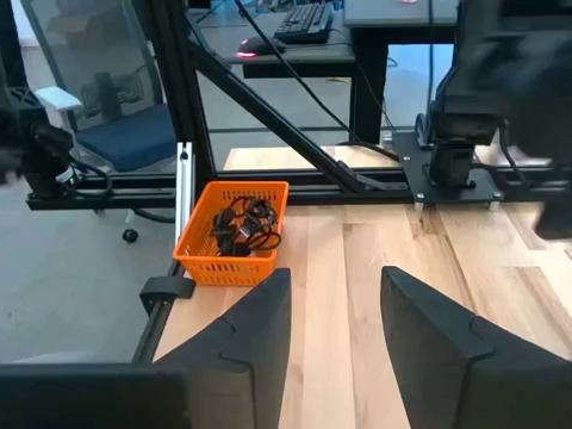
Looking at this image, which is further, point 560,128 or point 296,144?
point 296,144

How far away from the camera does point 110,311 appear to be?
1528 millimetres

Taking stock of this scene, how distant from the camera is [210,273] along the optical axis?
440 millimetres

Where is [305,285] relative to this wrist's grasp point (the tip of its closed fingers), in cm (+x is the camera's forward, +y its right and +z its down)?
(34.2, 0.8, 6.4)

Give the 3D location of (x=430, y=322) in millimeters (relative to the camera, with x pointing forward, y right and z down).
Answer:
(73, 28, 21)

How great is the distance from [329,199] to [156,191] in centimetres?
26.8

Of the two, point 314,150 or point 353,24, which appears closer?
point 314,150

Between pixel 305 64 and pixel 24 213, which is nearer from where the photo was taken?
pixel 305 64

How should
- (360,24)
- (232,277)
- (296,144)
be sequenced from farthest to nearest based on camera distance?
(360,24)
(296,144)
(232,277)

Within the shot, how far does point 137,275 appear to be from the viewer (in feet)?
5.52

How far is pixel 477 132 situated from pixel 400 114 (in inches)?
92.32

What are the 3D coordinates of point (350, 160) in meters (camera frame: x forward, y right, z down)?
(0.665, 0.113, -0.093)

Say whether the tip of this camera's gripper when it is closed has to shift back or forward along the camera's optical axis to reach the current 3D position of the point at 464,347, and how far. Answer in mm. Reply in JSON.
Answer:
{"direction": "back", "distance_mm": 46}

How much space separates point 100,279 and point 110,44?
1.10 meters

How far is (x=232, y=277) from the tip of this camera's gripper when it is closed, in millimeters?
343

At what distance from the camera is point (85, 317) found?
1.52m

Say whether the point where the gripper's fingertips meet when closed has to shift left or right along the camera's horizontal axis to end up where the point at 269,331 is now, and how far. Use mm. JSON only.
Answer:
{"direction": "left", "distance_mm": 18}

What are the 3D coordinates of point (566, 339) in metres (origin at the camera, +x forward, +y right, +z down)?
(0.365, 0.278, 0.123)

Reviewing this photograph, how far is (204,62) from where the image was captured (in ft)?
1.55

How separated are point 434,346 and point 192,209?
0.47 metres

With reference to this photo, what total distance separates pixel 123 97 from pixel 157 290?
178.8 cm

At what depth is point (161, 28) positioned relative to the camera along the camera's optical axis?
43.5 centimetres

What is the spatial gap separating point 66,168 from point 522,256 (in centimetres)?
65.4

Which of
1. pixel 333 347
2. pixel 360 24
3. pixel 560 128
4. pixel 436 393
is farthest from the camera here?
pixel 360 24

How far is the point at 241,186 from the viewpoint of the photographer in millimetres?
529

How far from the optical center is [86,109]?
185.4cm

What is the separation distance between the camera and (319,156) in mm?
537
